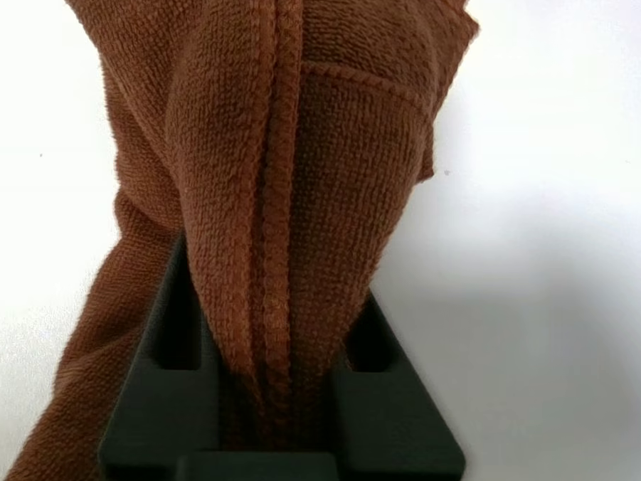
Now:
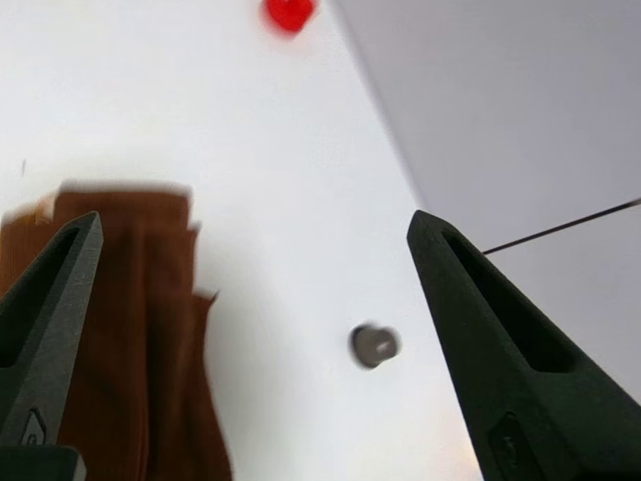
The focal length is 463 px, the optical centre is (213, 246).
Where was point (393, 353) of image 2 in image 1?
out of view
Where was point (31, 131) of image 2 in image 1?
out of view
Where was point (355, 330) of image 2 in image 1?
out of view
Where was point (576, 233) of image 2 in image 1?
out of view
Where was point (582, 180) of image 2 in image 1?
out of view
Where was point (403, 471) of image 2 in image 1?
out of view
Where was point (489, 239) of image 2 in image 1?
out of view
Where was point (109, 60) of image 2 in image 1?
out of view
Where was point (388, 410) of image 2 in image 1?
out of view
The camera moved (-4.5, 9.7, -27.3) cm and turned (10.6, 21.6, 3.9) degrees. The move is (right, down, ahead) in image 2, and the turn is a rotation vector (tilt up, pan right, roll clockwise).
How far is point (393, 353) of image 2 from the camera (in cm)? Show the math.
Same point in image 1: out of view, so can't triangulate
Estimated depth ≈ 39.1 cm
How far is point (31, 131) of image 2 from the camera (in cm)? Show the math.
Same point in image 1: out of view, so can't triangulate
Estimated depth ≈ 33.9 cm
